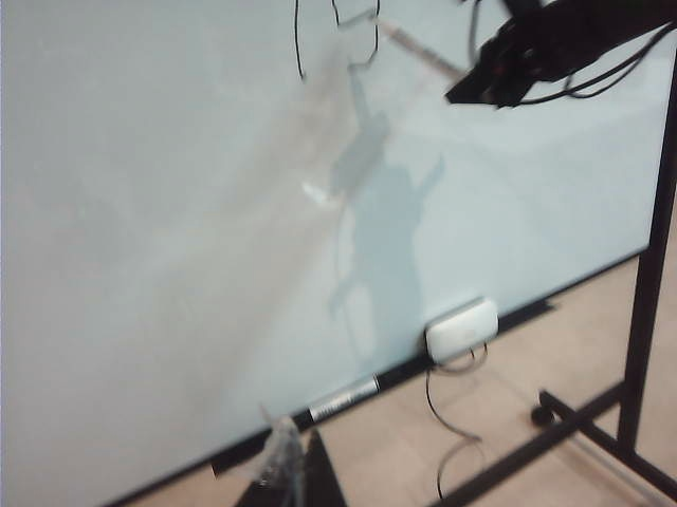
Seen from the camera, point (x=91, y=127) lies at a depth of 445 mm.
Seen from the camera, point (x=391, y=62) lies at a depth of 560 mm.
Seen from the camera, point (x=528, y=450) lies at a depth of 973 mm.
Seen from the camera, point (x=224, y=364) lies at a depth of 589 mm.
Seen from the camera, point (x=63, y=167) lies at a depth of 445 mm.
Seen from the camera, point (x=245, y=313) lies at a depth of 580 mm.
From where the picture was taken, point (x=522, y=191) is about 728 mm away.
